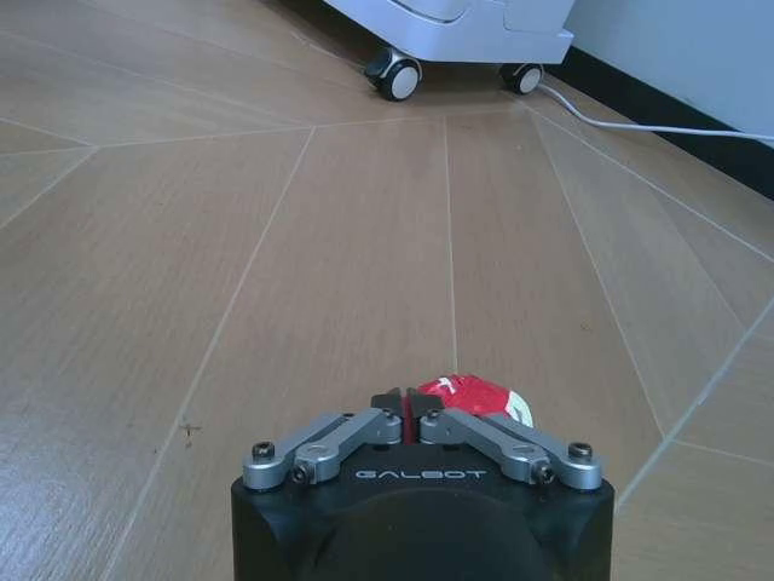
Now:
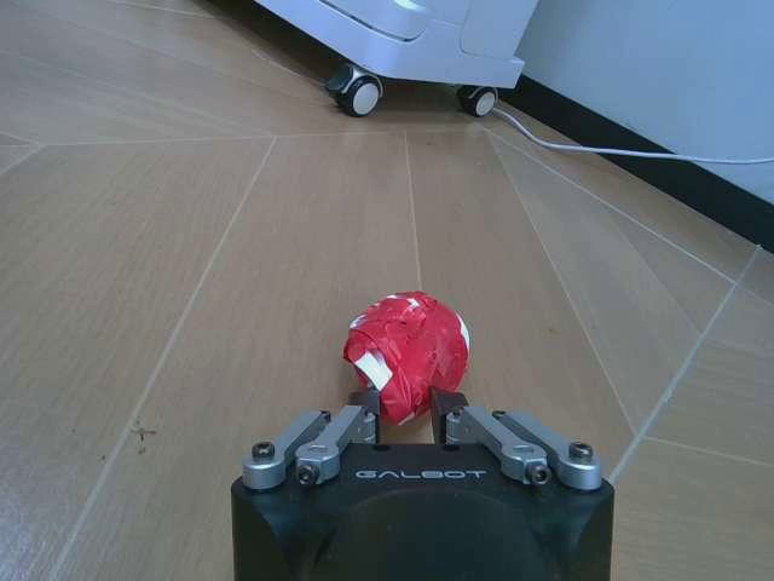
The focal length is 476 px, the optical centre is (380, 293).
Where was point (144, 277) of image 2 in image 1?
[190, 278]
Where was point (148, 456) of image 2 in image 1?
[193, 450]
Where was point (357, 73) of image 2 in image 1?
[396, 56]
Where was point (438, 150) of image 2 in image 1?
[478, 134]
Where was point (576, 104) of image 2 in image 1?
[628, 77]
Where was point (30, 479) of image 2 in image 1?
[95, 468]
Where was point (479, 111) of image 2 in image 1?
[523, 89]
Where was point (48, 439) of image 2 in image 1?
[109, 433]
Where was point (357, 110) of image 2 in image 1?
[396, 95]
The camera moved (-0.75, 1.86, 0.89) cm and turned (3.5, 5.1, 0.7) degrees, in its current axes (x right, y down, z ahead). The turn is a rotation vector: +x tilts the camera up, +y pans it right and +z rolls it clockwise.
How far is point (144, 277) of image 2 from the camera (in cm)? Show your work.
Same point in image 1: (190, 278)
Lens distortion: small
With the camera's turn undone = (190, 278) rotated by (-3.5, -5.1, -0.7) degrees = (139, 310)
Disparity in y = 310 - 277 = 33 px
Pixels from centre = 310 - 293 = 17 px
Depth = (focal length × move down - pixels from centre × move ahead) / disparity = (476 × 1.86 - 17 × 0.89) / 33 = (885.36 - 15.13) / 33 = 870.23 / 33 = 26.4 cm
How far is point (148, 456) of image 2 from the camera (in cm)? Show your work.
Same point in image 1: (193, 450)
Lens distortion: small
With the camera's turn undone = (193, 450) rotated by (-3.5, -5.1, -0.7) degrees = (139, 493)
Disparity in y = 493 - 456 = 37 px
Pixels from centre = 493 - 293 = 200 px
Depth = (focal length × move down - pixels from centre × move ahead) / disparity = (476 × 1.86 - 200 × 0.89) / 37 = (885.36 - 178) / 37 = 707.36 / 37 = 19.1 cm
